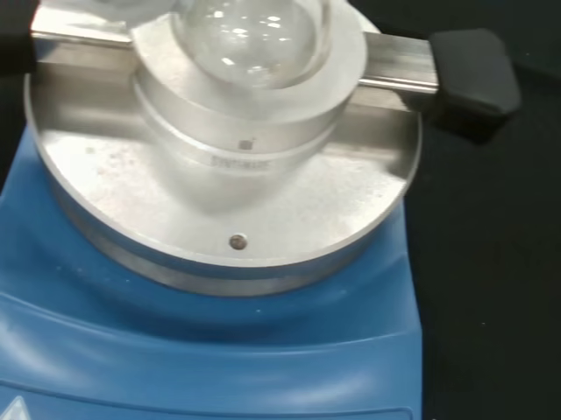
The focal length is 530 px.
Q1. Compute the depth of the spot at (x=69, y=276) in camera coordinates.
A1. 182mm, roughly.

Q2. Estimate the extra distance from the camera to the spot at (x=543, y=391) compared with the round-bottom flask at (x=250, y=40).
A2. I'd say 96mm.

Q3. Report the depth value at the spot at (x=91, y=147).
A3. I'd say 171mm.

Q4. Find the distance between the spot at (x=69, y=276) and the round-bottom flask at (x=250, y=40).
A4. Just about 99mm.

